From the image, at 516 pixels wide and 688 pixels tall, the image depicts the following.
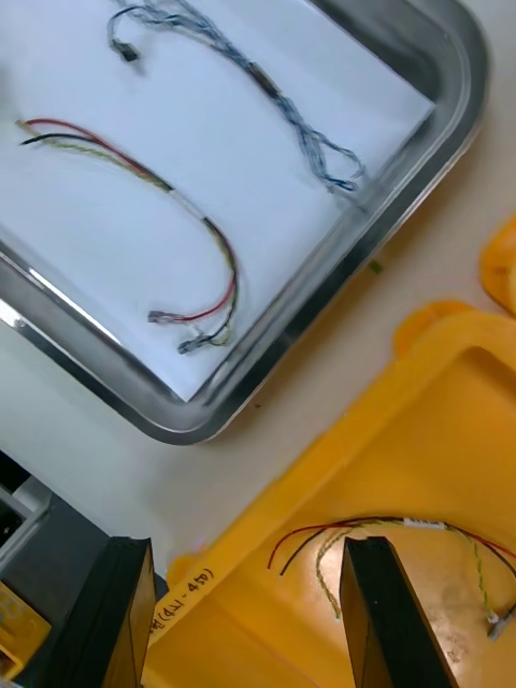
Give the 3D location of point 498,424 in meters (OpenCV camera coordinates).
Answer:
(0.142, 0.046, 0.239)

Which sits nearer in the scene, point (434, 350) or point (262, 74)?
point (434, 350)

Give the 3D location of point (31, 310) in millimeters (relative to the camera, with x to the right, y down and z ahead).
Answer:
(-134, -21, 260)

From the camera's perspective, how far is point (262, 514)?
21.5 cm

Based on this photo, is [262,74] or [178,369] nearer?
[262,74]

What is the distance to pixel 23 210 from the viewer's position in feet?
0.863

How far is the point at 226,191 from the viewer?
23.4 cm

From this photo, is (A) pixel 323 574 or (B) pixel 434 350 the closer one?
(B) pixel 434 350

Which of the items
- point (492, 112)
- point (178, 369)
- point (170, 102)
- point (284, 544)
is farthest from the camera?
point (284, 544)

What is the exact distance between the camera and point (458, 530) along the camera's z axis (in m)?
0.260

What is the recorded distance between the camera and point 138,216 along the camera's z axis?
0.816ft

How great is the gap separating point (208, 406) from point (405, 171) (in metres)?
0.163

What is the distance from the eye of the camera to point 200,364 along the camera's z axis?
26.8 centimetres

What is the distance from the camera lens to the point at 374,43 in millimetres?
197

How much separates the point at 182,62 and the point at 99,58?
0.155 feet

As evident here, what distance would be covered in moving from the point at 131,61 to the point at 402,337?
0.209 metres

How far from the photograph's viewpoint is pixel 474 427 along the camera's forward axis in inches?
9.54

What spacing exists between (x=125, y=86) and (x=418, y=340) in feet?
0.666

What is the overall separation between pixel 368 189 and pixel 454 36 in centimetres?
6.9

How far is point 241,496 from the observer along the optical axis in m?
0.292

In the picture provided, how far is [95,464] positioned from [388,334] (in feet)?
0.743

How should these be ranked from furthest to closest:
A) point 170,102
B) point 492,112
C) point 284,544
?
point 284,544 → point 170,102 → point 492,112

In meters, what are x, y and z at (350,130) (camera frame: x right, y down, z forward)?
(0.051, -0.107, 0.212)
